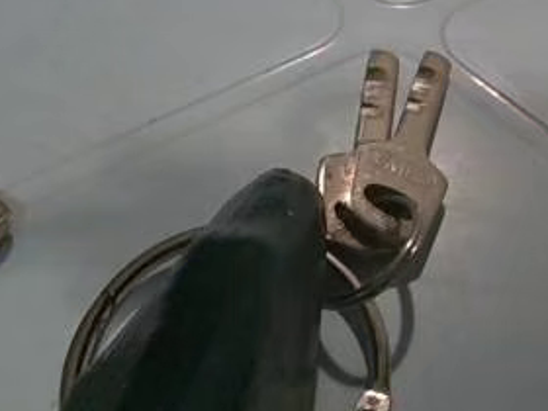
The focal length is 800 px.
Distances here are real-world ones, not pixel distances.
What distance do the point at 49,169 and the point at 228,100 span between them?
29 mm

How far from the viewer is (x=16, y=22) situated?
0.145 m

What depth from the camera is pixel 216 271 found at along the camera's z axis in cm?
8.2

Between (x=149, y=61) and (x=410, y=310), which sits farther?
(x=149, y=61)

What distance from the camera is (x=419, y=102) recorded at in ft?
0.422

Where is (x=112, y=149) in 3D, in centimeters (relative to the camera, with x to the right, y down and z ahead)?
(-2.4, -0.9, 12.8)

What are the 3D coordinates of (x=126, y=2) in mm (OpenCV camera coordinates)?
(-26, -36, 147)

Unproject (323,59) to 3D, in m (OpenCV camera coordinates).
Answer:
(0.009, -0.025, 0.137)

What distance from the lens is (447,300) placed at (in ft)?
0.354

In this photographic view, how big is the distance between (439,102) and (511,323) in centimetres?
4.1

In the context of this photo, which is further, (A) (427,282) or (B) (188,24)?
(B) (188,24)

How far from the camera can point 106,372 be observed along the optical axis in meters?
0.073

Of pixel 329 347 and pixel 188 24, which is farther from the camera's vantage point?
pixel 188 24

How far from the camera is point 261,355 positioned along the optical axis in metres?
0.074

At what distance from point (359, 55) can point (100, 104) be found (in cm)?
4.3

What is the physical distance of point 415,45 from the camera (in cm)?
13.8

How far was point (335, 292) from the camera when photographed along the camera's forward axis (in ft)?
0.361

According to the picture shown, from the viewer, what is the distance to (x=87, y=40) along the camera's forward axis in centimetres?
14.2

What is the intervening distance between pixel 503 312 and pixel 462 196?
0.020 m

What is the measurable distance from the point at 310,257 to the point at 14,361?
4.0 centimetres
